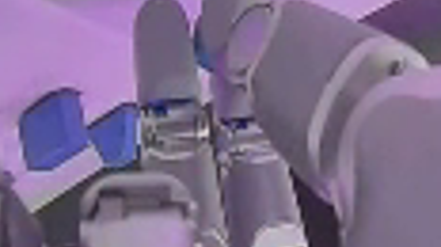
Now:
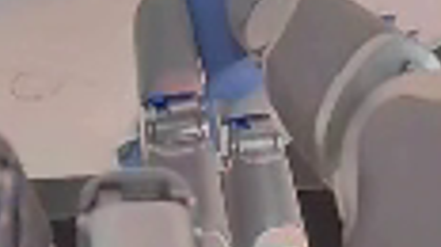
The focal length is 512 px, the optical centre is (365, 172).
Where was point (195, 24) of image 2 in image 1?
moved
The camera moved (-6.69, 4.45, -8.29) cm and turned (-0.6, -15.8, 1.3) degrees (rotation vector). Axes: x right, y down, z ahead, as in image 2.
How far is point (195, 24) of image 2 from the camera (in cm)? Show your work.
Match in image 1: it moved, so can't triangulate
Depth by eye ≈ 11.9 cm
